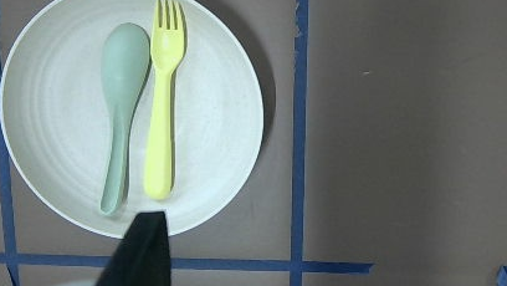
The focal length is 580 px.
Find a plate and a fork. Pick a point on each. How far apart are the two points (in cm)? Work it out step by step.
Plate: pixel (54, 112), depth: about 45.4 cm
Fork: pixel (159, 98), depth: about 44.0 cm
Difference in the image plane: about 8.6 cm
Depth difference = 45.4 - 44.0 = 1.4 cm
Total distance = sqrt(difference in the image plane^2 + depth difference^2) = sqrt(8.6^2 + 1.4^2) = 8.7 cm
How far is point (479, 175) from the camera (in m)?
0.464
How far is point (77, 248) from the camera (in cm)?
48.4
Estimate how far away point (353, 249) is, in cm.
47.8
